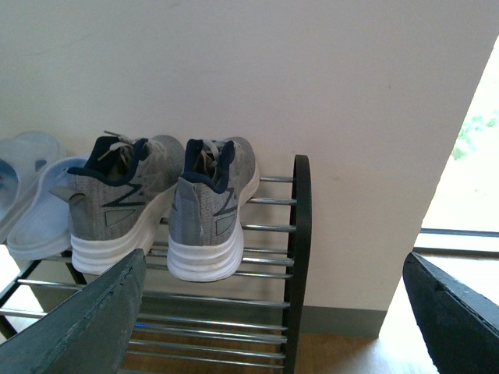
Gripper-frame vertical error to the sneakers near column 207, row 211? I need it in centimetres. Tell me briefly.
Shift 10.2 centimetres down.
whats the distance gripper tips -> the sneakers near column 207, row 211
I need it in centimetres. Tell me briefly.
That's about 21.2 centimetres.
